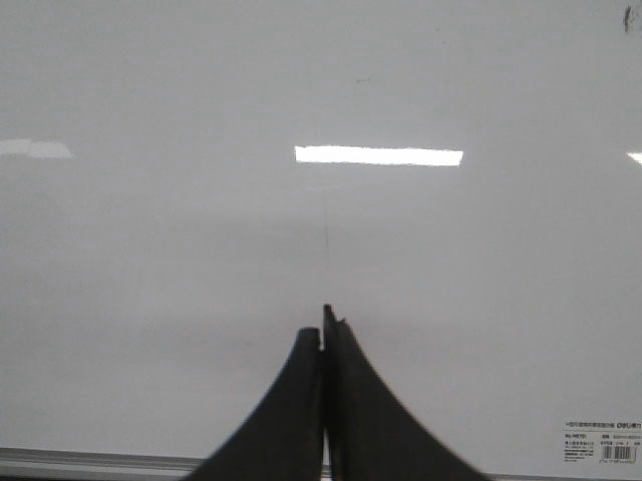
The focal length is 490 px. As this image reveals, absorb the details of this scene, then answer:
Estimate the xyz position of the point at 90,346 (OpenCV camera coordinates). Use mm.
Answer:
(-147, 76, 323)

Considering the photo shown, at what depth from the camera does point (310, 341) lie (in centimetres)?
10.4

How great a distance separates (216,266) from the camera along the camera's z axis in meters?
0.313

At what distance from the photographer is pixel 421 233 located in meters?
0.305

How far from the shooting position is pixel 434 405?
1.029 ft

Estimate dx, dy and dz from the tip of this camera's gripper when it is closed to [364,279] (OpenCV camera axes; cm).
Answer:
(2.6, -0.1, 19.2)

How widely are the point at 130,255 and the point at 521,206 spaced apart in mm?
245

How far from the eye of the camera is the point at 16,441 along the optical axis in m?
0.333

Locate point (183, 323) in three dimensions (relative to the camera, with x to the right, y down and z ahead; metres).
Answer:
(-0.086, 0.061, 0.318)

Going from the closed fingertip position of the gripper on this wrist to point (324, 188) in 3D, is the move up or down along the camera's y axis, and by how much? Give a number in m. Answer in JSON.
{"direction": "up", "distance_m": 0.057}

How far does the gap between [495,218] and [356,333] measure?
111 mm

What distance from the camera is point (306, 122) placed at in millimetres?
305

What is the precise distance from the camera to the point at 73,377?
32.5 cm

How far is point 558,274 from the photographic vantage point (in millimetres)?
303

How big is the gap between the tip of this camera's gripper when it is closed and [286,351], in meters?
0.206

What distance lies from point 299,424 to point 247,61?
0.269 m

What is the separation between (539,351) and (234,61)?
25.9 centimetres

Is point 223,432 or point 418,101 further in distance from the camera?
point 223,432

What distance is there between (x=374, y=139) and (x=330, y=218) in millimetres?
56

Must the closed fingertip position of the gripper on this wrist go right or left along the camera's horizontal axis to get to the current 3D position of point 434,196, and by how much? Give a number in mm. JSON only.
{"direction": "right", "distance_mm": 69}

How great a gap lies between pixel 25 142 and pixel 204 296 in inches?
5.86

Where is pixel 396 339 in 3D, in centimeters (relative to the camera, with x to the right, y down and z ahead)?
(5.0, 6.9, 31.0)

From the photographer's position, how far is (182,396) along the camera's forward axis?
32.3 cm
